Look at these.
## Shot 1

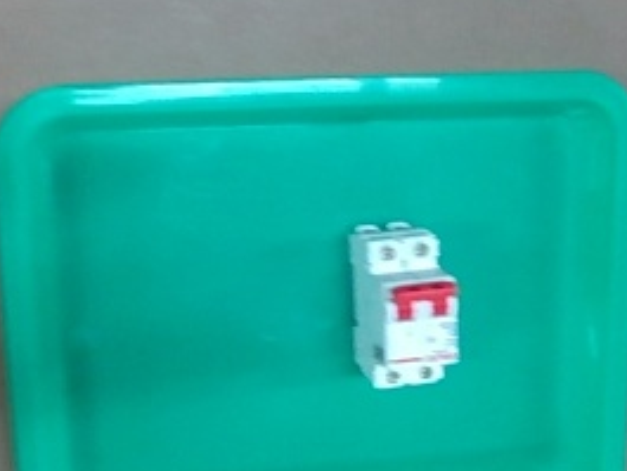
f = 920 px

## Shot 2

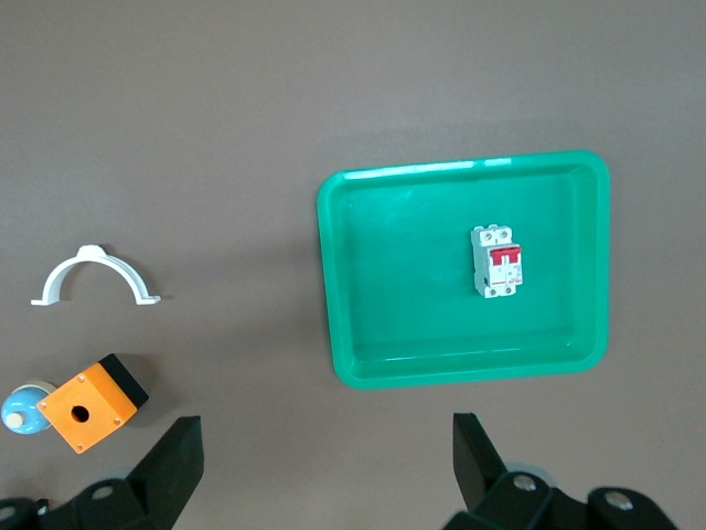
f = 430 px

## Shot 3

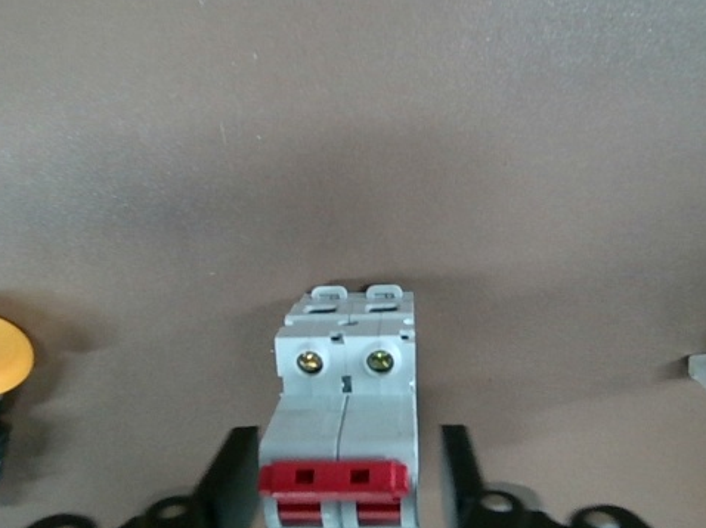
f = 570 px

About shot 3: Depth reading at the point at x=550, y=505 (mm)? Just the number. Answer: 199
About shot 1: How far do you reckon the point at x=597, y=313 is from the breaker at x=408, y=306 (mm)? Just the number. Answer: 136
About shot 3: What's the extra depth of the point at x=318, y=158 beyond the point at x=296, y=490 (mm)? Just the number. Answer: 51
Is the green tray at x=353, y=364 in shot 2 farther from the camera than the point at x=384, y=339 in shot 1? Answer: Yes
